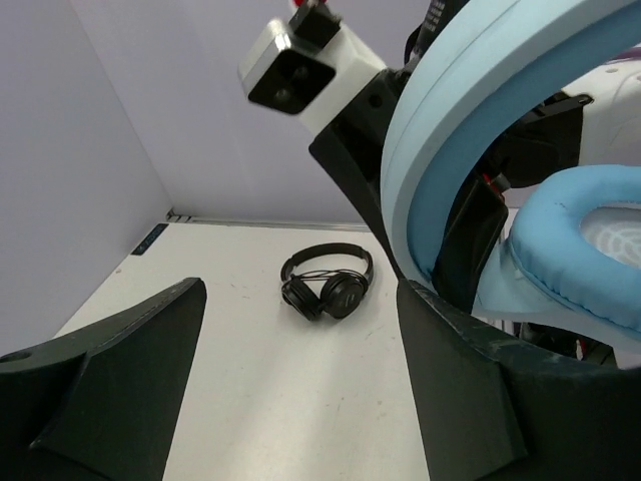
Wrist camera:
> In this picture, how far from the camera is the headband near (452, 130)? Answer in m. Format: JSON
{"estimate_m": 0.110}
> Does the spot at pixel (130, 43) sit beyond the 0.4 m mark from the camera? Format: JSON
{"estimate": true}
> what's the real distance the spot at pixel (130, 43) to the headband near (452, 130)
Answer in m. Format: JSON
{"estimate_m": 0.796}
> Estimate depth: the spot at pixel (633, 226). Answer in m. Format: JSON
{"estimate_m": 0.181}
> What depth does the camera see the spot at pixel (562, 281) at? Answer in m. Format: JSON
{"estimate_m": 0.166}
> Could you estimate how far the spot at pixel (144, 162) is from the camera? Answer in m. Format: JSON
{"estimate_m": 0.895}
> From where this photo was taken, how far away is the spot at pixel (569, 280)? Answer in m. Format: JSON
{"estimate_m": 0.164}
